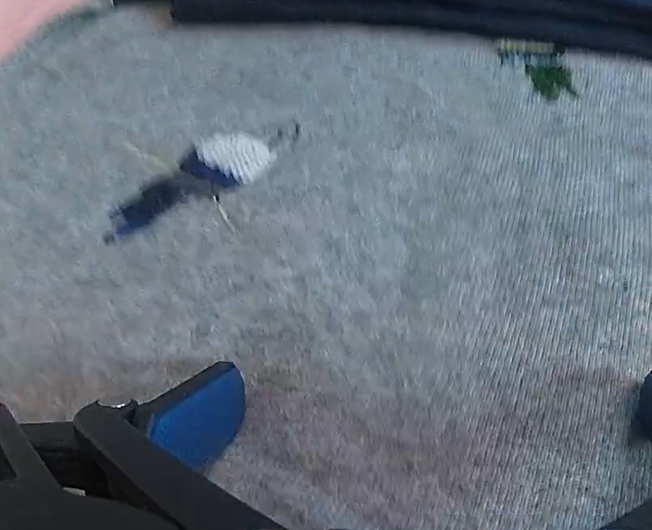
Input: Say the depth of pixel (429, 233). Use millimetres.
Output: 184 millimetres
Input: Which is nearer to the camera, would you say: pixel (496, 494) or pixel (510, 144)?
Output: pixel (496, 494)
Input: Pixel (418, 475) is how far from the camera? Use millimetres.
Output: 133 millimetres
